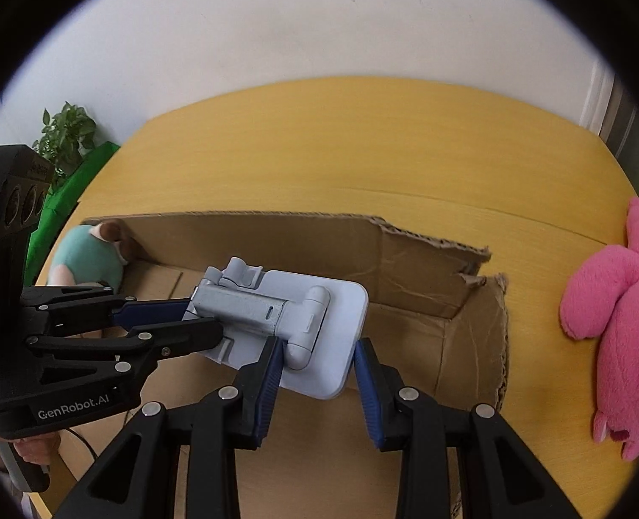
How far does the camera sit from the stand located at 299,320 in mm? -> Somewhere near 114 millimeters.
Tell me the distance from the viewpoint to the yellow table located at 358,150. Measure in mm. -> Maybe 300 millimeters.
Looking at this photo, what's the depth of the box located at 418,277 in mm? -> About 148 millimeters.
